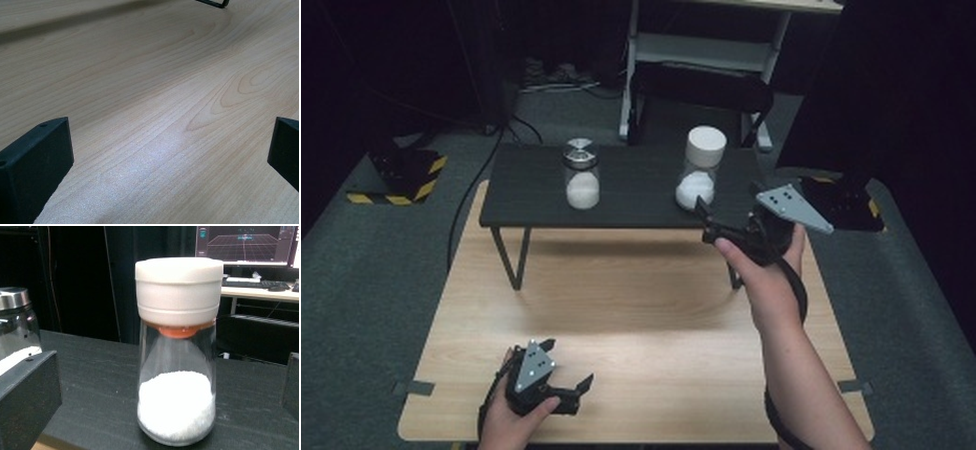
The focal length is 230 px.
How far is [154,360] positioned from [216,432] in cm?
8.4

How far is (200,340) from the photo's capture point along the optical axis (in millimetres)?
145

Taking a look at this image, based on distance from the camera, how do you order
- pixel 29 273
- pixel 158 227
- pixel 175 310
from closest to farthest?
pixel 175 310, pixel 29 273, pixel 158 227

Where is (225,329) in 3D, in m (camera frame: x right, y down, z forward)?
(0.244, -0.025, 0.738)

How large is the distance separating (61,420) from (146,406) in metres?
0.08

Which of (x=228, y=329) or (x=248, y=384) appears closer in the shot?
(x=248, y=384)

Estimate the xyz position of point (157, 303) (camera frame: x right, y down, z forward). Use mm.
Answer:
(4, -21, 134)

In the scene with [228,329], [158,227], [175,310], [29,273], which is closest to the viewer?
[175,310]

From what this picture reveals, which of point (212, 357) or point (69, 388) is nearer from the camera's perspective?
point (212, 357)

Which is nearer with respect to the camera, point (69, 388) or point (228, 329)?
point (69, 388)

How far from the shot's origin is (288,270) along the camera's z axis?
66.74 inches

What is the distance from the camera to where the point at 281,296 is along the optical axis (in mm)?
1310

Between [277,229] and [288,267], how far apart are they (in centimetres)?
28.1

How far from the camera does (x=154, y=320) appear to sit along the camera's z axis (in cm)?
14.0

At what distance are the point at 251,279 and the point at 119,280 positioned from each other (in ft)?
3.40

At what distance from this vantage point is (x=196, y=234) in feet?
6.09

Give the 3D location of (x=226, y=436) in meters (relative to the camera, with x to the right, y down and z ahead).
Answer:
(0.061, 0.077, 0.178)

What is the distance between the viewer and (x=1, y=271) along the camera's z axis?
1200mm

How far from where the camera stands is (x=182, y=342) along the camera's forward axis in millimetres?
144

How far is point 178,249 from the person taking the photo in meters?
2.18

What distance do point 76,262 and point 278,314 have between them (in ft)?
4.90

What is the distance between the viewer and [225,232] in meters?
1.78

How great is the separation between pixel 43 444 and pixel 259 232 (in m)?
1.95
